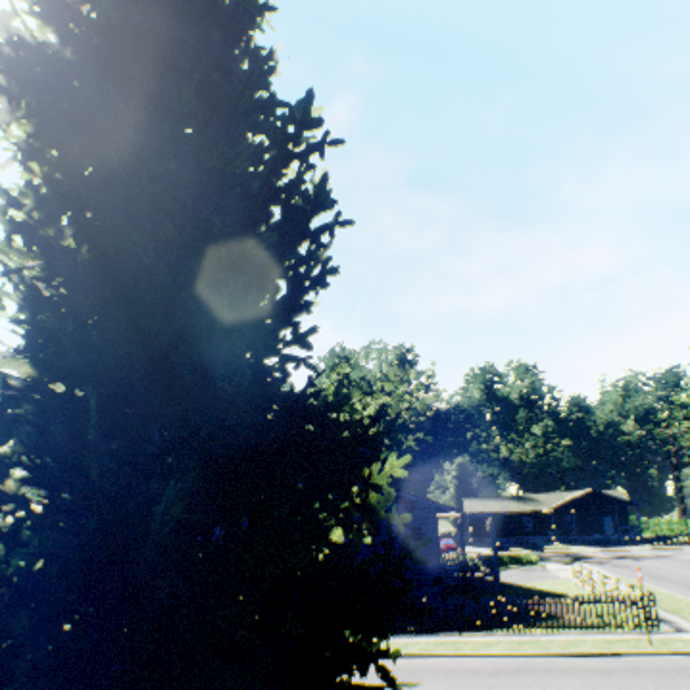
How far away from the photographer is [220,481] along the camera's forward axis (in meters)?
7.52

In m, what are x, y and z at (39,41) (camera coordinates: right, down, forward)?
(-4.14, -4.07, 8.44)

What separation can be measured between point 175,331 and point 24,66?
433cm

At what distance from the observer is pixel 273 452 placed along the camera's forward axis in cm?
698

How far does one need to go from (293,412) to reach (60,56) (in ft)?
17.0

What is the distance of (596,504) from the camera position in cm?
7636

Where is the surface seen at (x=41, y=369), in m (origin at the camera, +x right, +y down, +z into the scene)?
(-3.75, 0.32, 7.46)

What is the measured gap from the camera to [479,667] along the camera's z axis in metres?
17.1

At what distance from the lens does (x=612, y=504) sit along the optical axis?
7604cm

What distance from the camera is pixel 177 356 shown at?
7576 mm

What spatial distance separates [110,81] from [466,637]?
20.3m

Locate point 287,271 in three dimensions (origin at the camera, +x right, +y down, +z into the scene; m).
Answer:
(-0.83, -1.00, 8.70)

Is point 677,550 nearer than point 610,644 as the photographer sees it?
No

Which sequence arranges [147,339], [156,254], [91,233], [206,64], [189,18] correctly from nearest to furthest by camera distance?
[156,254] → [147,339] → [91,233] → [189,18] → [206,64]

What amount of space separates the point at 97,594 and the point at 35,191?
4.62m

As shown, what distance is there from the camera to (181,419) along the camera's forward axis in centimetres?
744

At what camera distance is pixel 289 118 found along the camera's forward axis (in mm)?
8317

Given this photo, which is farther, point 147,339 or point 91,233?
point 91,233

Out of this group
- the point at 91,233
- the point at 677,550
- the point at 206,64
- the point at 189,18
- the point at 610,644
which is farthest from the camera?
the point at 677,550

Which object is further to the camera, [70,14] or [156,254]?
[70,14]

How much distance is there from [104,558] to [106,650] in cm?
108

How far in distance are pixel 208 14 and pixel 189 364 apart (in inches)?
189

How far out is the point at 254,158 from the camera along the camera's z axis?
330 inches
